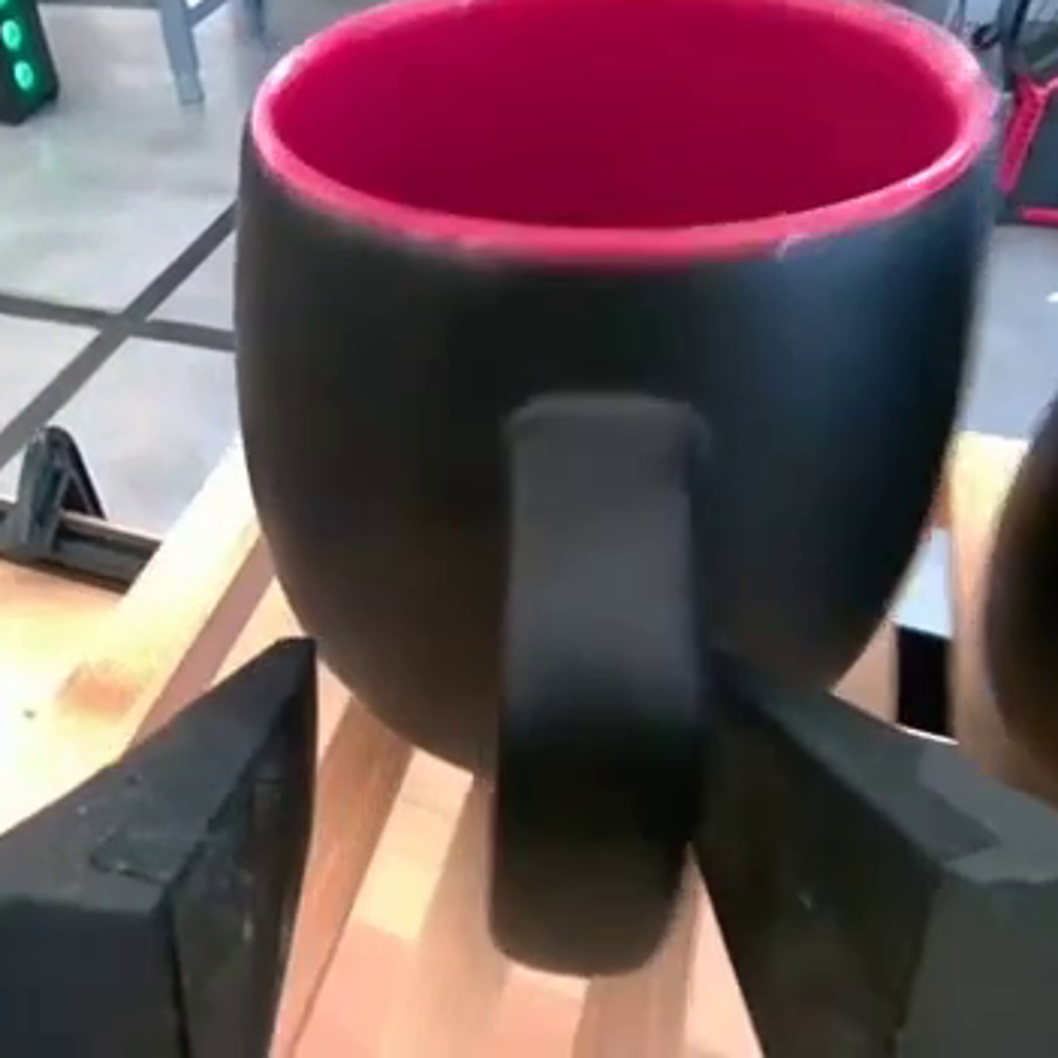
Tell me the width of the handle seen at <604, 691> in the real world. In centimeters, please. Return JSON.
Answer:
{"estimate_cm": 1.7}
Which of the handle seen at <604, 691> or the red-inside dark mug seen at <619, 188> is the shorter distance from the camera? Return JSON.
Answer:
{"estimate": "handle"}
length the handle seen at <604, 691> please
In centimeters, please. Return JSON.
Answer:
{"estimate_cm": 5.6}
